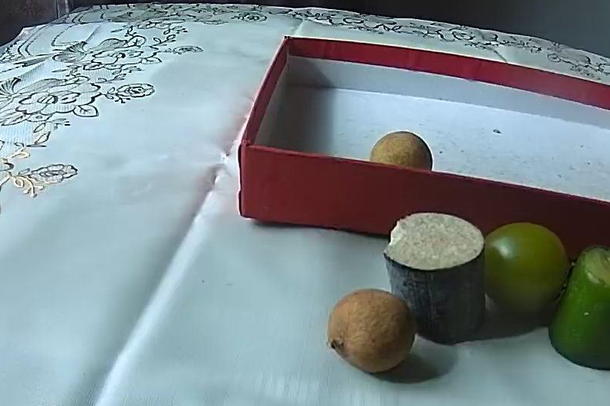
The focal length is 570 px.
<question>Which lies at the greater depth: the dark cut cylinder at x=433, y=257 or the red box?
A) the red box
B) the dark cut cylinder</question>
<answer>A) the red box</answer>
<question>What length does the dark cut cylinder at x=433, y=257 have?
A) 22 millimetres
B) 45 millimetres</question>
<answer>B) 45 millimetres</answer>
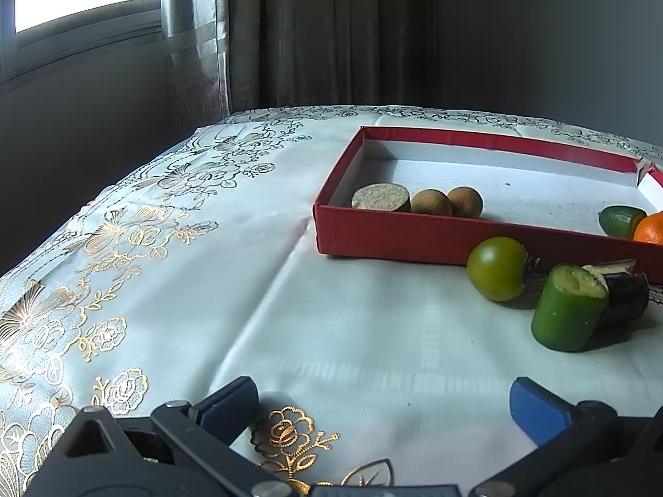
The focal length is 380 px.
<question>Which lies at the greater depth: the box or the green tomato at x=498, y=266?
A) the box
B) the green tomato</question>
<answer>A) the box</answer>
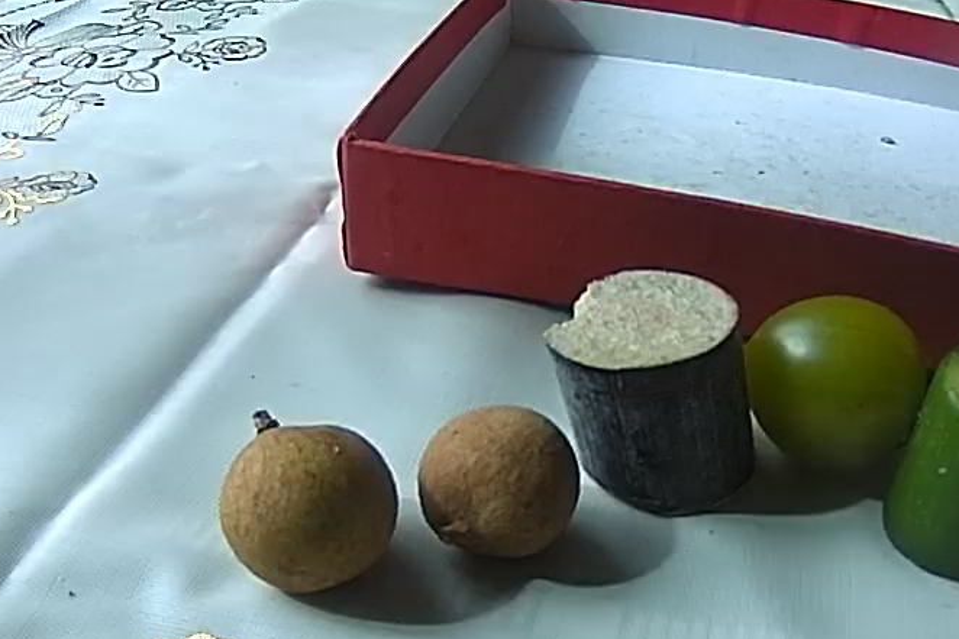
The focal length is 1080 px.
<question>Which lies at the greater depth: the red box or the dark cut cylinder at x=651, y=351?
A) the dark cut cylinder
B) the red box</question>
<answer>B) the red box</answer>
